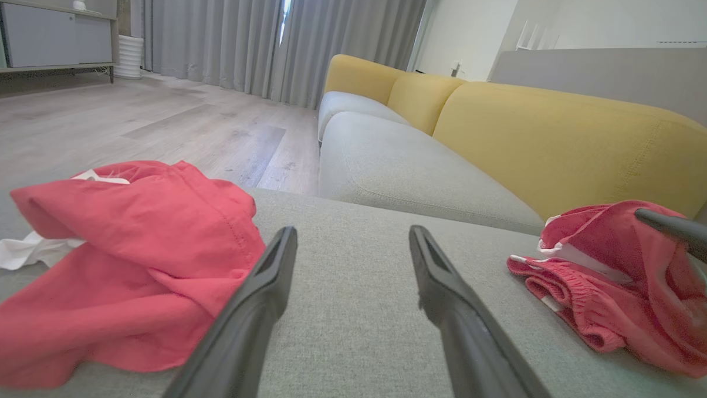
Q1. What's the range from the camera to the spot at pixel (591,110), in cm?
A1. 78.0 cm.

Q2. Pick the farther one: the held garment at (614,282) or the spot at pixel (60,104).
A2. The spot at pixel (60,104).

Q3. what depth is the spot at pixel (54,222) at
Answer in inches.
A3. 6.9 in.

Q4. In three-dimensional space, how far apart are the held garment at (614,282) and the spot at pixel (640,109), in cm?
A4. 66.0 cm.

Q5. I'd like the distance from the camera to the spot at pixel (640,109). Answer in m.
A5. 0.679 m.

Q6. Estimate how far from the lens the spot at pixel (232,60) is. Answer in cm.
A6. 329.6 cm.

